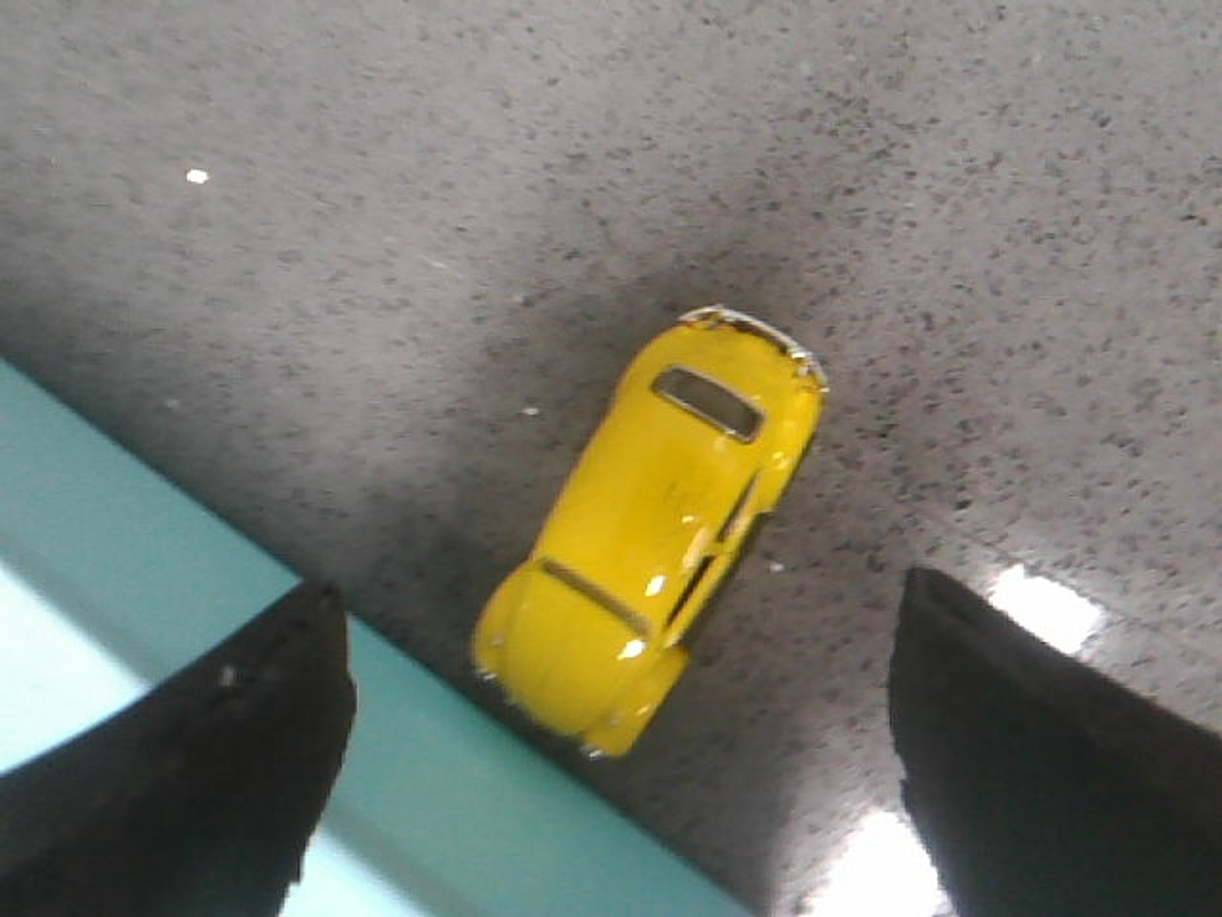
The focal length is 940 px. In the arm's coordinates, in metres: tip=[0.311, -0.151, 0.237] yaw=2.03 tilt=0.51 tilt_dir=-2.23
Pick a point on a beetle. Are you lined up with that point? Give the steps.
Beetle: at (650, 526)
Where the gripper would land: (698, 612)
Error right in the image ≈ -0.009 m
Error up in the image ≈ 0.018 m
Image right, in the arm's axes = (cos(yaw), sin(yaw)) = (cos(2.03), sin(2.03)) = (-0.443, 0.896)
Image up, in the arm's axes = (-sin(yaw), cos(yaw)) = (-0.896, -0.443)
Move = error right × image right + error up × image up = -0.009 × (-0.443, 0.896) + 0.018 × (-0.896, -0.443) = (-0.012, -0.016) m
New position = tip + move = (0.311, -0.151) + (-0.012, -0.016) = (0.299, -0.167) m
Length of the move = √((-0.012)² + (-0.016)²) = 0.02000 m
Lined up (within 0.02 m)? 0.02000 ≥ 0.02, so no
